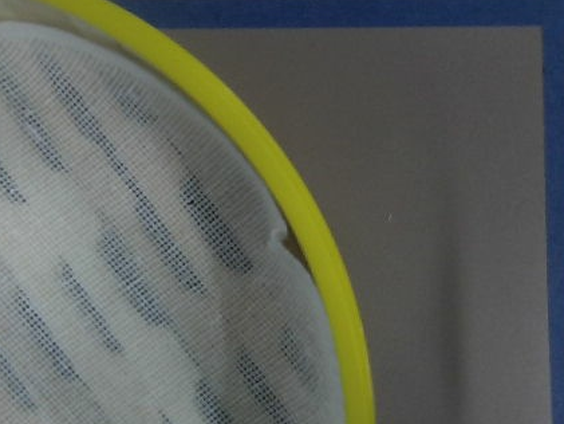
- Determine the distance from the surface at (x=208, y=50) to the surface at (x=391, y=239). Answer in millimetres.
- Roughly 81 millimetres.
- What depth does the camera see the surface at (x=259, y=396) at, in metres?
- Roughly 0.166 metres.
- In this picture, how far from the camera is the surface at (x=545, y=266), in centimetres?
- Roughly 19.1 centimetres.
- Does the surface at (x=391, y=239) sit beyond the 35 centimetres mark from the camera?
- No.
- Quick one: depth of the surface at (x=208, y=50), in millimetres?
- Roughly 192 millimetres.
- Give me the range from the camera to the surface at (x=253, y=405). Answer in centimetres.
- Roughly 16.6 centimetres.
